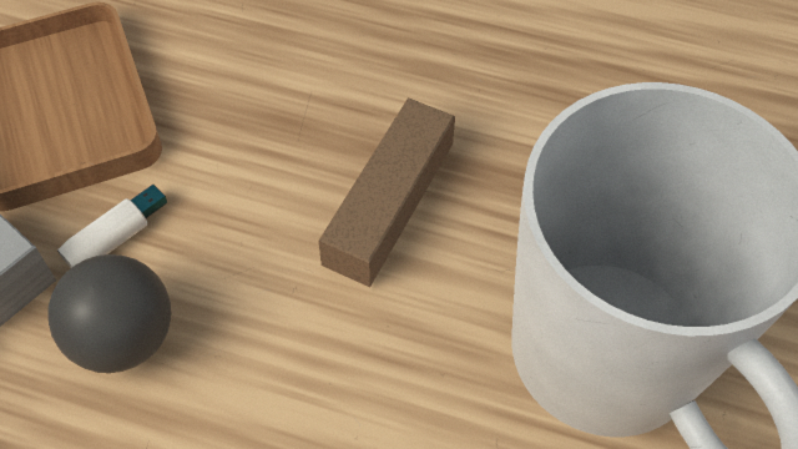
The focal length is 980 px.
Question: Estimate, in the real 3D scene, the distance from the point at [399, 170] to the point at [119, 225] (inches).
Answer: 4.5

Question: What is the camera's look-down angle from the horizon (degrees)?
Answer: 59

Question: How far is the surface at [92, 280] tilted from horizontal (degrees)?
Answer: 8

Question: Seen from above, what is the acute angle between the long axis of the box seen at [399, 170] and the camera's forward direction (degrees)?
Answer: 26

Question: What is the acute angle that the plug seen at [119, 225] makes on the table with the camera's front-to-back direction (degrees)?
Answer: 45

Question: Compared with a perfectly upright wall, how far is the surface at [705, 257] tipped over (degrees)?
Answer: 5

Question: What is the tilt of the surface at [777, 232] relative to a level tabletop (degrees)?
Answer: 86

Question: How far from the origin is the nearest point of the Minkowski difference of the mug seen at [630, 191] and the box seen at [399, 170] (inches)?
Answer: 2.1

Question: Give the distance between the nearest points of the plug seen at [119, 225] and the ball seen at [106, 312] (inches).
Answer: 0.6

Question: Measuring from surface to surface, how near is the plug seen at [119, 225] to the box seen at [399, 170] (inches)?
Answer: 2.7

